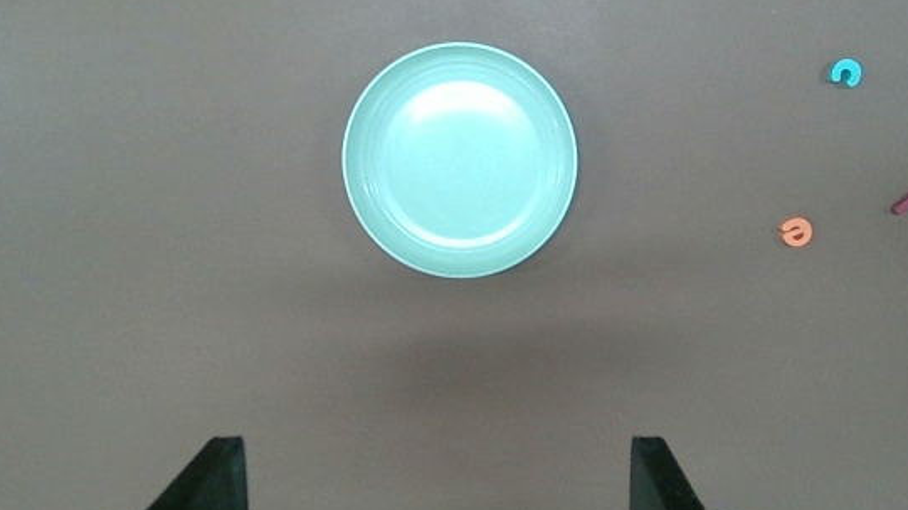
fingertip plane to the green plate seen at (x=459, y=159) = 0.409 m
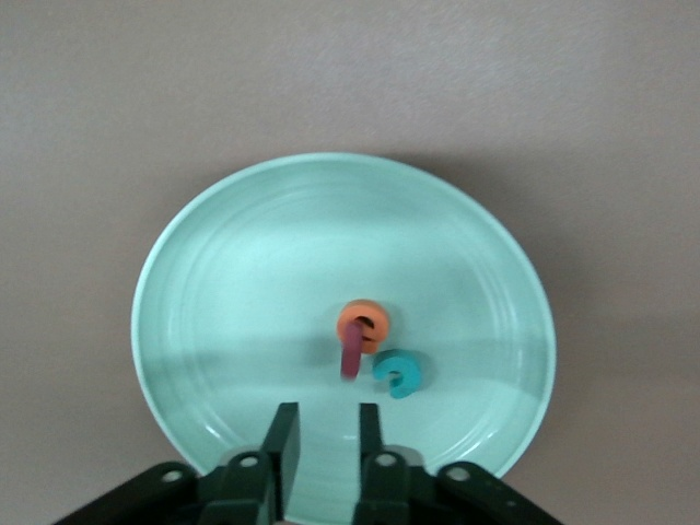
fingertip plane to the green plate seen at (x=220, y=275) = 0.047 m
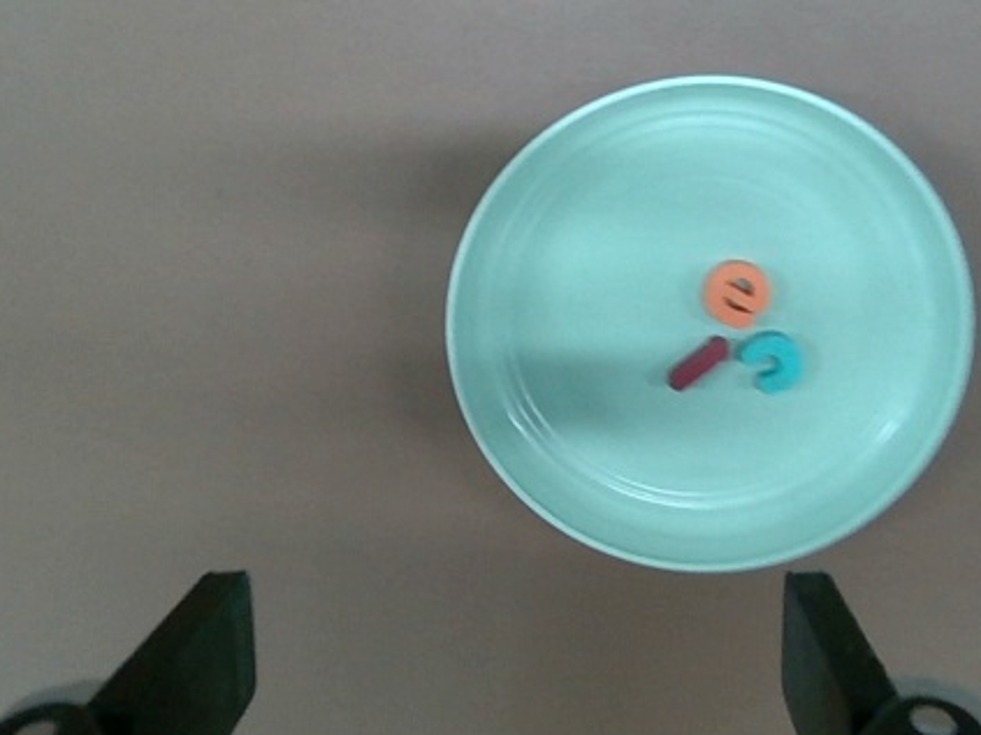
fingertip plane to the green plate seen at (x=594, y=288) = 0.198 m
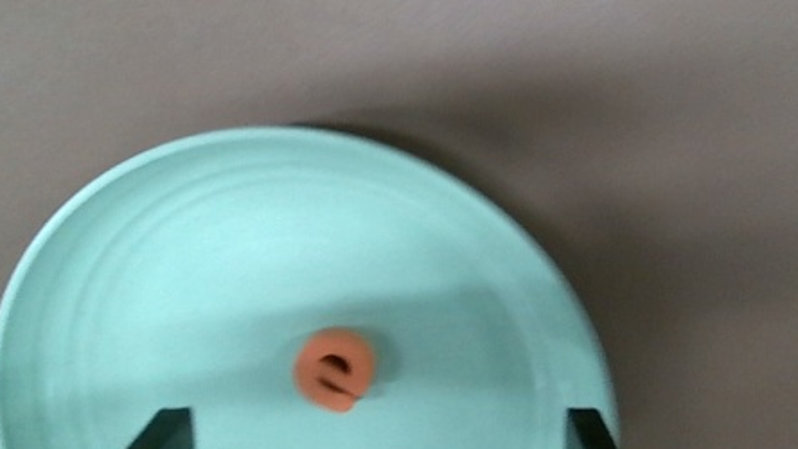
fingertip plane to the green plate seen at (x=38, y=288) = 0.053 m
